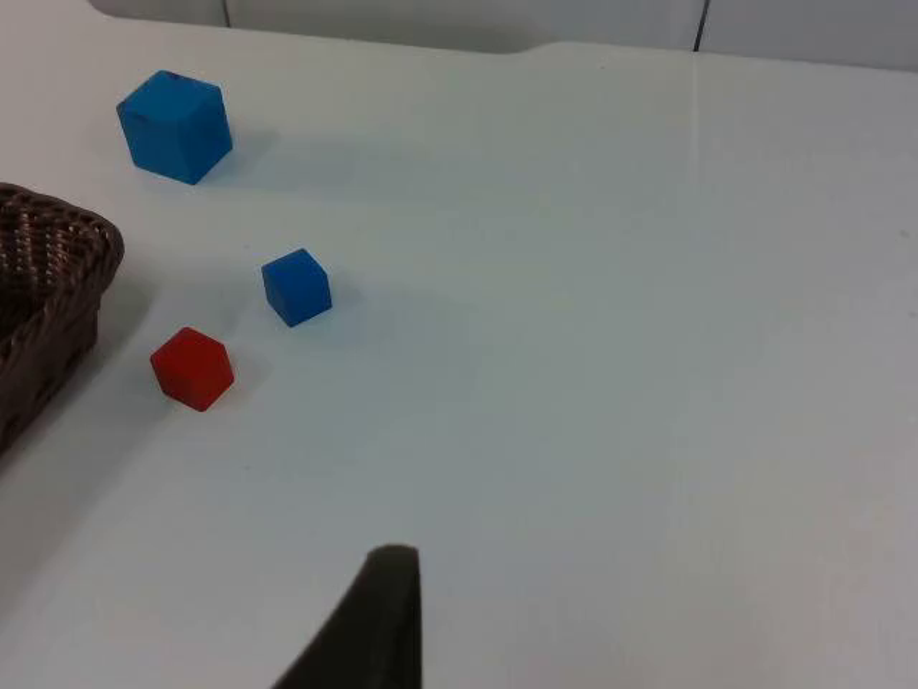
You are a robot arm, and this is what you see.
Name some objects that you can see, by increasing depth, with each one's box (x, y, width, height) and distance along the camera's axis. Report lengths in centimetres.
1. red cube: [151, 327, 83, 85]; 46.3 cm
2. brown wicker basket: [0, 182, 123, 272]; 48.0 cm
3. blue cube: [261, 250, 70, 77]; 50.4 cm
4. blue cube: [118, 70, 114, 115]; 56.6 cm

